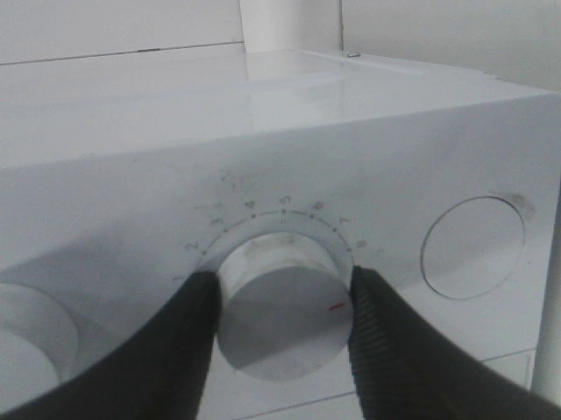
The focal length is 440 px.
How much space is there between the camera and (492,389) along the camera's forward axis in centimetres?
6.7

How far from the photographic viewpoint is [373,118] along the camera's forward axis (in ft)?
0.384

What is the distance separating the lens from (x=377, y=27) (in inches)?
11.51

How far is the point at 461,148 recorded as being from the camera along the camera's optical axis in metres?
0.125

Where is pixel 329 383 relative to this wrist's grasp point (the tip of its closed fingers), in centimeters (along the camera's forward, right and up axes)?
(2.6, 1.6, -3.2)

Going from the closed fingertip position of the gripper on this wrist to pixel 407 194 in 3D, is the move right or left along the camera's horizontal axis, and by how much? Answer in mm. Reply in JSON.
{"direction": "right", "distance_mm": 36}

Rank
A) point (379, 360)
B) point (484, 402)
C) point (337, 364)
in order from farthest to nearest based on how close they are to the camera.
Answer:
point (337, 364), point (379, 360), point (484, 402)

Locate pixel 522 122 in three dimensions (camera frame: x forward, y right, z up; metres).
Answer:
(0.126, 0.069, 0.020)

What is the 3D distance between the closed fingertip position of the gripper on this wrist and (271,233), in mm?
20

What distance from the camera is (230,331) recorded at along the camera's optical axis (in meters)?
0.110

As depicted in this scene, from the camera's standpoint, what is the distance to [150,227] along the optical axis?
0.114 meters

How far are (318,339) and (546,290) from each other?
0.352 ft

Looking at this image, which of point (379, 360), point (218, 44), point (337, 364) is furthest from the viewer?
point (218, 44)

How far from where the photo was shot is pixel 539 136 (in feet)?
0.424

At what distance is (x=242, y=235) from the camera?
0.393 feet

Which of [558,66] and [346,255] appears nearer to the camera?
[346,255]

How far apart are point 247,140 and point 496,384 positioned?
0.074m

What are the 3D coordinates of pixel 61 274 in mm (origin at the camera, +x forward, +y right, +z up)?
(114, -56, -21)

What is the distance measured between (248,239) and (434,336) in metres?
0.054

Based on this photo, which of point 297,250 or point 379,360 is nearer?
point 379,360

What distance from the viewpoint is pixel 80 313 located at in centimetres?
11.8

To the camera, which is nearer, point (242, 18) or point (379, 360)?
point (379, 360)

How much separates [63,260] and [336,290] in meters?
0.070

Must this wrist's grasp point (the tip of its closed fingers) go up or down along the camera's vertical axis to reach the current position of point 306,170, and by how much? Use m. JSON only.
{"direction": "up", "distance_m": 0.037}

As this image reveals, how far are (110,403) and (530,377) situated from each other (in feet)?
0.519

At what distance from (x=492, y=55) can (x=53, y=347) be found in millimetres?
190

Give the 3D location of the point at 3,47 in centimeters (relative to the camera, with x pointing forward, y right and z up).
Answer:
(77.1, -48.3, 25.4)
